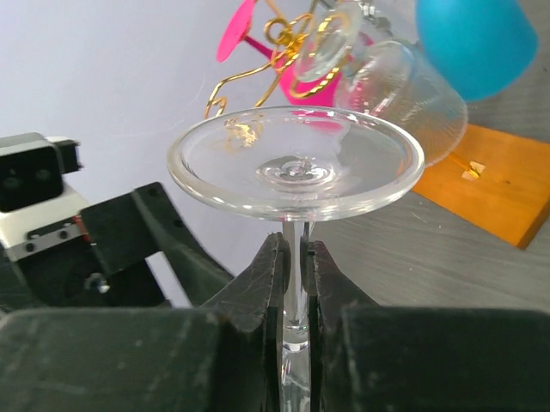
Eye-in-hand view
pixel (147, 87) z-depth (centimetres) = 66
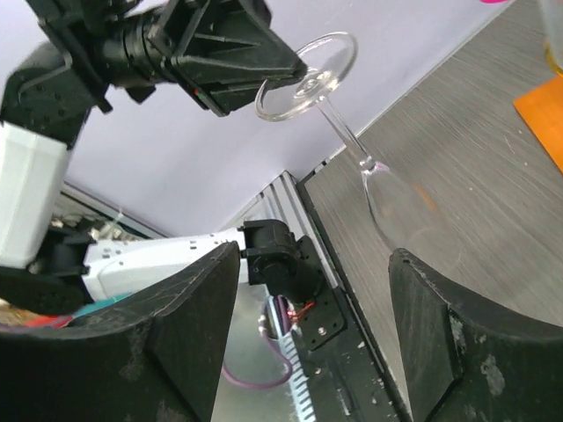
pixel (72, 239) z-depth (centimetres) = 50
